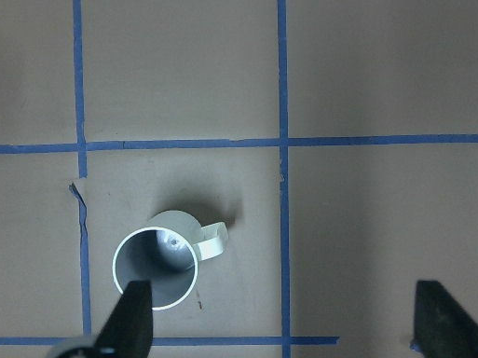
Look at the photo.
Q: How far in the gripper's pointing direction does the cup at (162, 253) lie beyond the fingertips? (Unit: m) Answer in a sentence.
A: Measured along the approach axis, the fingertips are short of the cup at (162, 253) by 0.345 meters.
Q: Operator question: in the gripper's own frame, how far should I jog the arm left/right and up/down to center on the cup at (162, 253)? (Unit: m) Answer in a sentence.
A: To line the gripper up with the cup at (162, 253) in its own frame, it should move 0.116 meters to the left and 0.123 meters down.
